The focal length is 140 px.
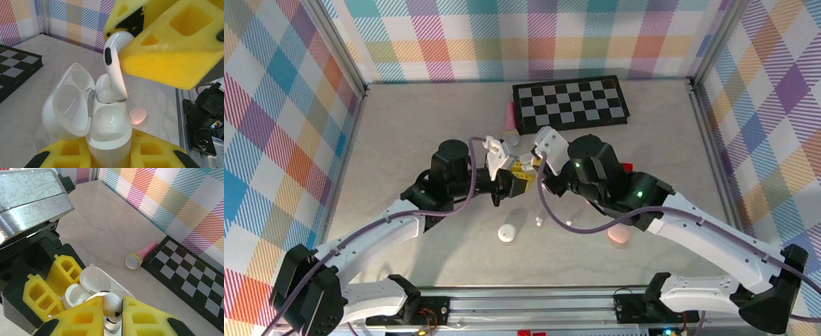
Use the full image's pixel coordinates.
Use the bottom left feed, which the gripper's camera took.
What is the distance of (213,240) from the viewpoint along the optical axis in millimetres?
514

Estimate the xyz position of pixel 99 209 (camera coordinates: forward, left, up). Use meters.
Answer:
(0.624, 0.051, 0.197)

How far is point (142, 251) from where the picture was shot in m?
0.48

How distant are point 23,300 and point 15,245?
41 millimetres

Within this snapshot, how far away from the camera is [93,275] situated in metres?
0.12

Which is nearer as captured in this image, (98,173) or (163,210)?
(163,210)

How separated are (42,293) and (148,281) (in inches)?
15.66

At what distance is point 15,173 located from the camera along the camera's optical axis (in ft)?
0.18

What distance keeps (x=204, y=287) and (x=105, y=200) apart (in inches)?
21.34

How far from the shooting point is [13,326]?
310 mm

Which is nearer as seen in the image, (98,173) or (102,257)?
(102,257)

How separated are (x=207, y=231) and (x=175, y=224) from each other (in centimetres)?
12.0

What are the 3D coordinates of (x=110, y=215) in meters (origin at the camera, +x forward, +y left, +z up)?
(0.615, -0.002, 0.164)

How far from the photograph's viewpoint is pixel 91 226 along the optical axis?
0.55 m

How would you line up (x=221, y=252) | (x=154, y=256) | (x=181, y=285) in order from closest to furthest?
(x=181, y=285) < (x=154, y=256) < (x=221, y=252)

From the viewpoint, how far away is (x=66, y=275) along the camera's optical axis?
0.12 metres

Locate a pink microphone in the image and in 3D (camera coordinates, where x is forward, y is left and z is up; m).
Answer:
[139,256], at (0.450, -0.096, -0.014)

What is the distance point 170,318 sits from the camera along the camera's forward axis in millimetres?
62
